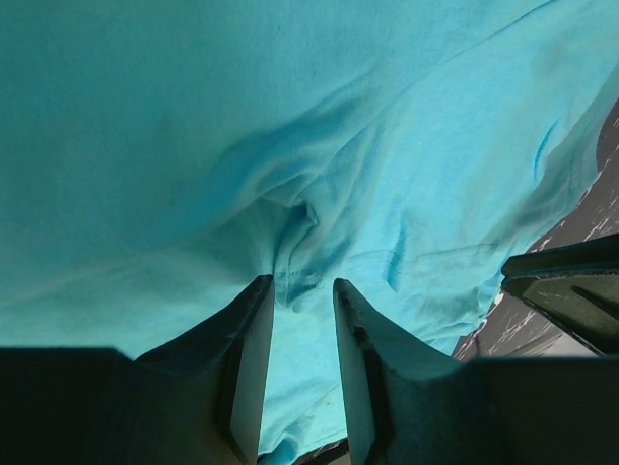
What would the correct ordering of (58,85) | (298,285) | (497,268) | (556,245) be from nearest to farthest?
(58,85) < (298,285) < (497,268) < (556,245)

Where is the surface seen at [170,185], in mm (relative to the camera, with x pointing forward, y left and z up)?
(108, 38, 13)

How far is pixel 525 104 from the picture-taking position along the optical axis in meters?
0.17

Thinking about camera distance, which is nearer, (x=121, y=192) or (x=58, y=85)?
(x=58, y=85)

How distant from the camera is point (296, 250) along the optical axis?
154mm

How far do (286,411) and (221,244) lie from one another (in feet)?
0.53

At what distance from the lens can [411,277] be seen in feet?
0.71

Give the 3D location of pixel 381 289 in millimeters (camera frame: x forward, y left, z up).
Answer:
(213, -38, -31)

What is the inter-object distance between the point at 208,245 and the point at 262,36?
0.07 meters

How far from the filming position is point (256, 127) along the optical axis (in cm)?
11.1

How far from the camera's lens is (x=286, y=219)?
143mm

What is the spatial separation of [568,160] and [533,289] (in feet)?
0.28

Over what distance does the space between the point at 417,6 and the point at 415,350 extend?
9.1 centimetres

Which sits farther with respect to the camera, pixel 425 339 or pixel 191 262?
pixel 425 339

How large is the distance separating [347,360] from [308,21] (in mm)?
85

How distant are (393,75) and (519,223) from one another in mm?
184

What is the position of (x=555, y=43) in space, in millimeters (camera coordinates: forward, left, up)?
(149, -93, 72)

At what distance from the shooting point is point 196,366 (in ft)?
0.22

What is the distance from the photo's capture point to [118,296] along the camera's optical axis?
12.5 centimetres

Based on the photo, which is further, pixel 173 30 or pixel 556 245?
pixel 556 245

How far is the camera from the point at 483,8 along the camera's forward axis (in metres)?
0.12

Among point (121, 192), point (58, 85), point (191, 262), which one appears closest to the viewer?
point (58, 85)

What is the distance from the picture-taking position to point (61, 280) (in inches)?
4.32
